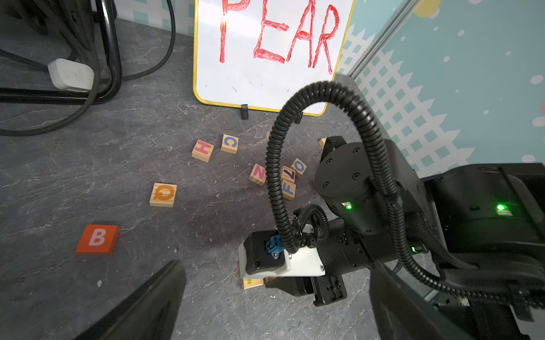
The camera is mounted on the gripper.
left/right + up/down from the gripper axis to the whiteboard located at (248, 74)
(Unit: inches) The gripper should go 2.1 in left and 2.6 in up.
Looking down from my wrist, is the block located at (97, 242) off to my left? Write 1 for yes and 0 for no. 1
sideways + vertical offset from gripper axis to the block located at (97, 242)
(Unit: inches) To center the block located at (97, 242) on the tool axis, the gripper moves 8.1 in left and 3.5 in down.
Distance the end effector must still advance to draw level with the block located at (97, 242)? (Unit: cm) The block located at (97, 242) is 9.8 cm ahead.
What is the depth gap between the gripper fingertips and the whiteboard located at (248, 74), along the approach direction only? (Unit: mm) 374 mm.
